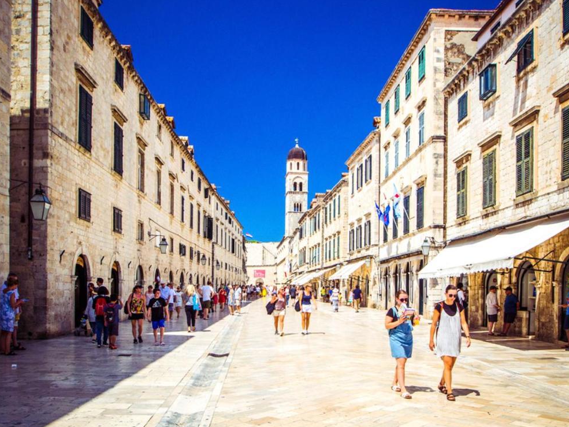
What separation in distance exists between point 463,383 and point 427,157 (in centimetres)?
1750

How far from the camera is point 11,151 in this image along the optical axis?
52.1 feet

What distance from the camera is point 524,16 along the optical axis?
17.1 metres

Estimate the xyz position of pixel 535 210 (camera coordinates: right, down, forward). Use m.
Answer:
(7.01, -0.08, 16.01)

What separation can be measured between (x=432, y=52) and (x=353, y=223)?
66.5 ft

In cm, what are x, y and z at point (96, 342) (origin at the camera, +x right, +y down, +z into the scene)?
(-474, 327, 1465)

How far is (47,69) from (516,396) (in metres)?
14.2

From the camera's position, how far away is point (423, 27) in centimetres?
2657

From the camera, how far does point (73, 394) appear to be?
8025 millimetres

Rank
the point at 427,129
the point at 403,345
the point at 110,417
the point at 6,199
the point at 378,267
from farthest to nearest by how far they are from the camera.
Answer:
the point at 378,267 > the point at 427,129 > the point at 6,199 > the point at 403,345 > the point at 110,417

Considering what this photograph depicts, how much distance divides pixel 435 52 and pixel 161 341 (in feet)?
58.9

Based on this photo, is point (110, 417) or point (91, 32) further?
point (91, 32)

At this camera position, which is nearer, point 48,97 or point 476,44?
point 48,97

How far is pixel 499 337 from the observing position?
1694 centimetres

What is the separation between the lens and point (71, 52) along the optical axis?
17.8m

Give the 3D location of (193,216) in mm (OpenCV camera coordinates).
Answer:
(-6799, 223, 43302)

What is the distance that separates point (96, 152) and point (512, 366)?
15.3 meters

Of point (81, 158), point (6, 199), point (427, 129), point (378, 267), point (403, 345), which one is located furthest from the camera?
point (378, 267)

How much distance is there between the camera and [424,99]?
26.4m

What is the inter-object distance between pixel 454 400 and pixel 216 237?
163 feet

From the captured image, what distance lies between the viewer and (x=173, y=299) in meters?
25.5

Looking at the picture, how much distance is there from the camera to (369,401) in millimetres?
7601

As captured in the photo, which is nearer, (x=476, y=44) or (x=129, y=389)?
(x=129, y=389)
